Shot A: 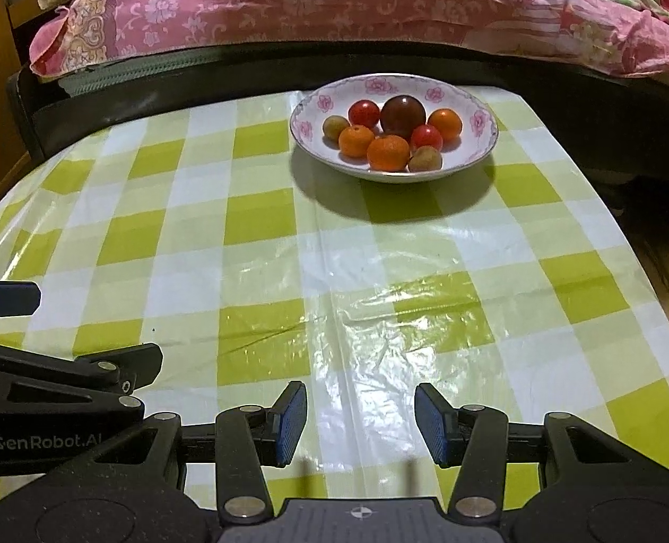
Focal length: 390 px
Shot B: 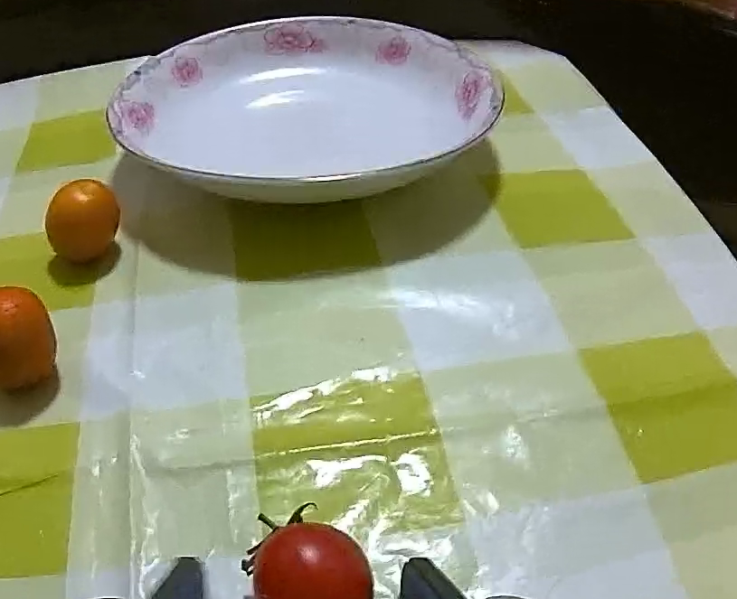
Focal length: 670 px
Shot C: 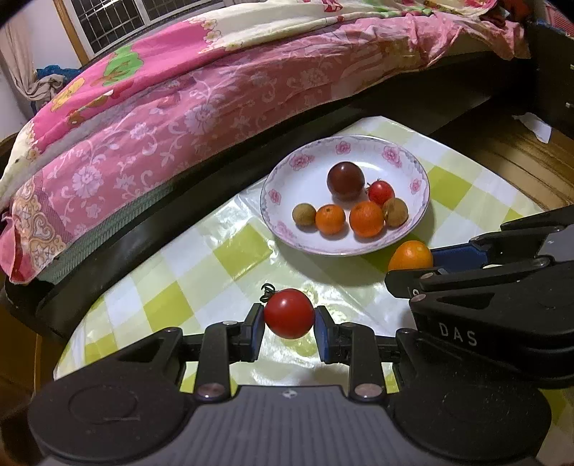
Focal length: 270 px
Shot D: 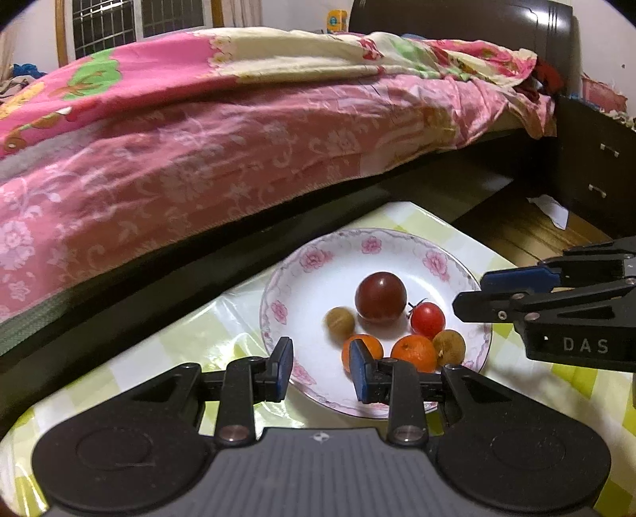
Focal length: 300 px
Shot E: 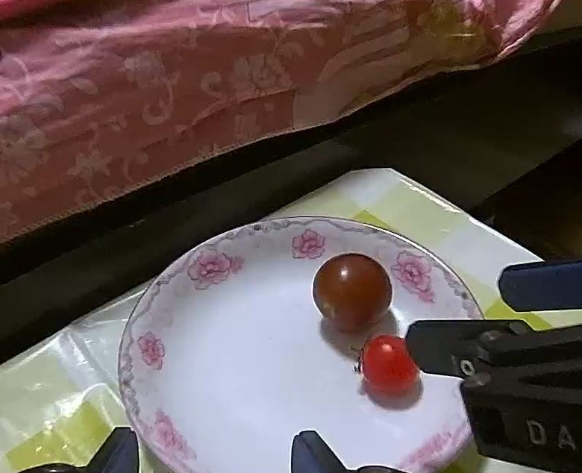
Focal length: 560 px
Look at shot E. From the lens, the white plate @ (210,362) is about 11 inches away.
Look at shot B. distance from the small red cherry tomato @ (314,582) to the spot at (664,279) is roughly 8 inches
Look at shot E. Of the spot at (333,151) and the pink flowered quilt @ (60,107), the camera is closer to the pink flowered quilt @ (60,107).
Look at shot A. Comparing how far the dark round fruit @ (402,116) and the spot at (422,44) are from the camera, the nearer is the dark round fruit @ (402,116).
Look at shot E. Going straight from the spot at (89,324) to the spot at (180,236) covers 3 inches.
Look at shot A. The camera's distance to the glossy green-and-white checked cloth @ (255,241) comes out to 11 inches.
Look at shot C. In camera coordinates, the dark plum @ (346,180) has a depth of 11 inches.
